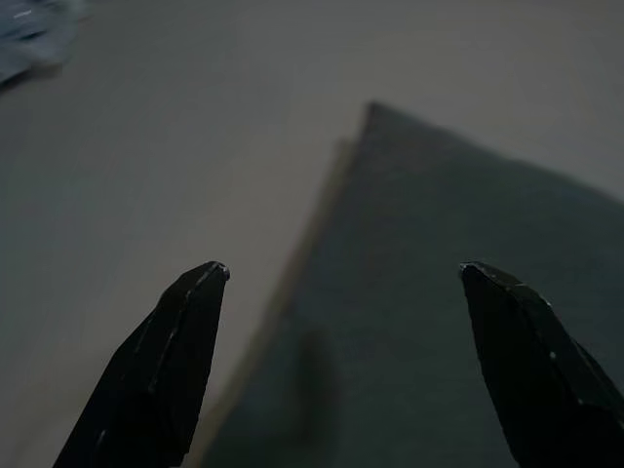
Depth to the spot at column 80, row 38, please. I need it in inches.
approx. 25.2 inches
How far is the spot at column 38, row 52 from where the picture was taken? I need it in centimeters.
approx. 58.0 centimeters
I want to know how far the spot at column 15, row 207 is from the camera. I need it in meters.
approx. 0.420 meters
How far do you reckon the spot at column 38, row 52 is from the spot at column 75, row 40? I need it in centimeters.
approx. 7.5 centimeters
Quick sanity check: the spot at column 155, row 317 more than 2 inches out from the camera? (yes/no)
yes
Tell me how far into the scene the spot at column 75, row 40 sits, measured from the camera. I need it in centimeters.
approx. 63.7 centimeters
